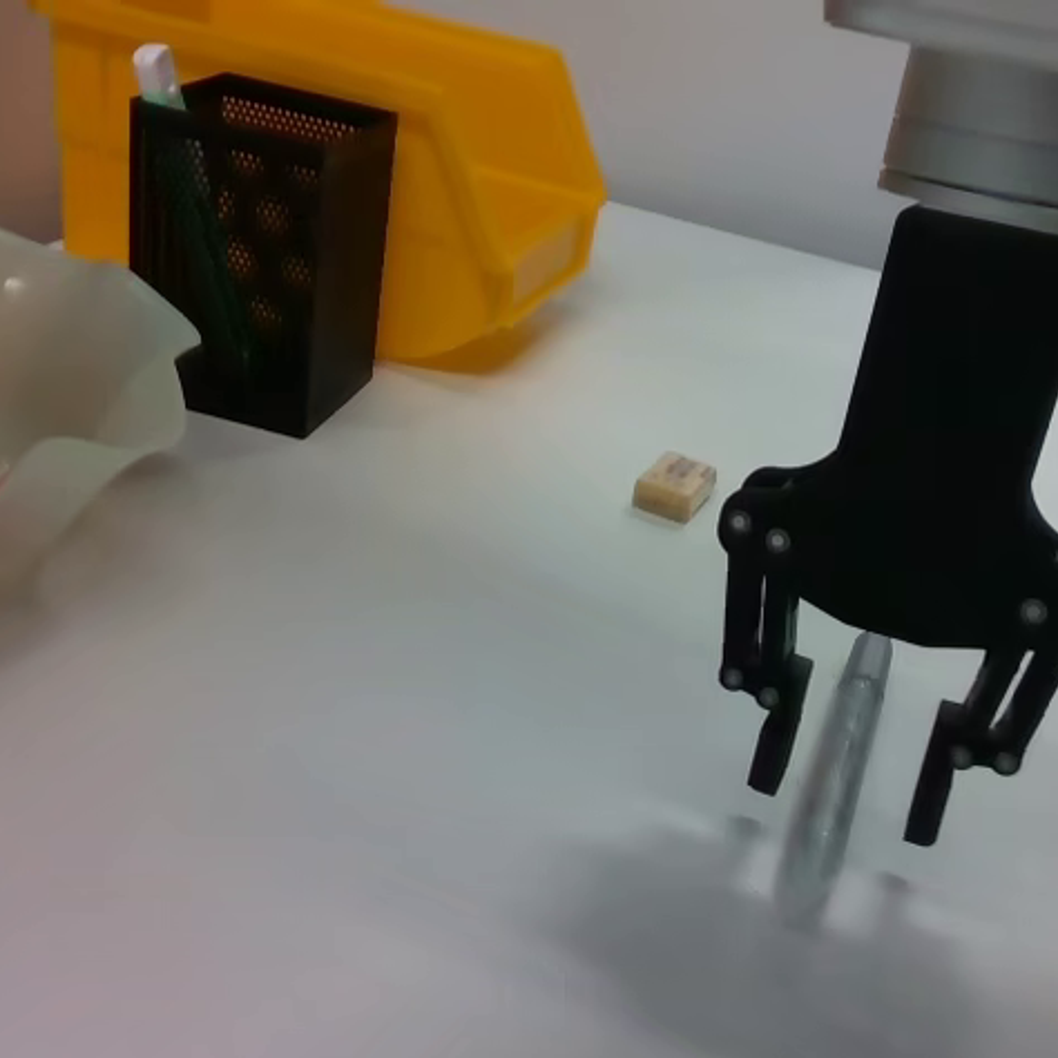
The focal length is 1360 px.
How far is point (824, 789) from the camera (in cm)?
36.6
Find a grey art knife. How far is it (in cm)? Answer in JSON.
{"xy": [835, 760], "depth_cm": 37.7}
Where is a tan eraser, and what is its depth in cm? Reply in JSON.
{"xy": [675, 481], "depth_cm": 50.0}
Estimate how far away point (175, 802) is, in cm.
32.9
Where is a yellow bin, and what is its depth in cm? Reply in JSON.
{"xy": [440, 181], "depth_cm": 52.6}
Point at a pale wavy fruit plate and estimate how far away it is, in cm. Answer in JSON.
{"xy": [110, 356], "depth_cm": 44.8}
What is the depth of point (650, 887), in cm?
33.2
